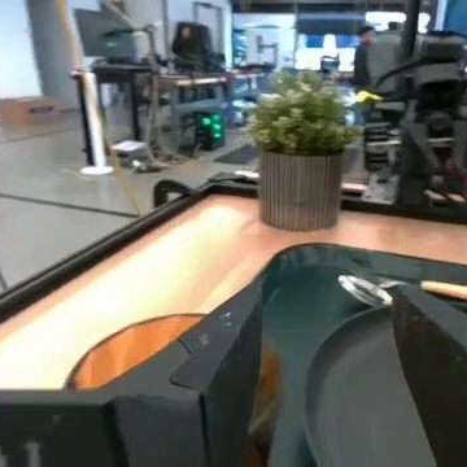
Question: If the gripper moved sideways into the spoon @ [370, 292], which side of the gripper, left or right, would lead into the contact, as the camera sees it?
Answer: right

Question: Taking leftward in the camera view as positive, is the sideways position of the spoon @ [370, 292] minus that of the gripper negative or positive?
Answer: negative

